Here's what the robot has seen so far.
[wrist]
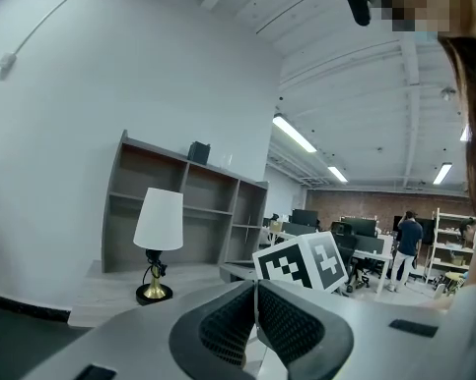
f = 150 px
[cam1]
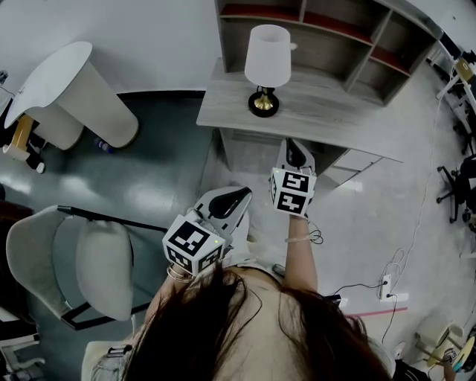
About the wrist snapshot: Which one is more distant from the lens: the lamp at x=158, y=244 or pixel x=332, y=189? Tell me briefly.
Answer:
Pixel x=332, y=189 is the farther one.
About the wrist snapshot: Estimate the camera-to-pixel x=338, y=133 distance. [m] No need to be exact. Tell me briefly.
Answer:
2.7 metres.
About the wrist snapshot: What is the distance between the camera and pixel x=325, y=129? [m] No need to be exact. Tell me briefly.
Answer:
2.8 metres or so.
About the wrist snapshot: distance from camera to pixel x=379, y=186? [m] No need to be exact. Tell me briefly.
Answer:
4.2 metres, roughly.
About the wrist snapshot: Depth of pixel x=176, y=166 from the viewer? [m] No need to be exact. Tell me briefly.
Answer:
It's about 0.8 metres away.
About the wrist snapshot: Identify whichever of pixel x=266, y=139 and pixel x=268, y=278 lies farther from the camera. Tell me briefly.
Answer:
Pixel x=266, y=139 is deeper.
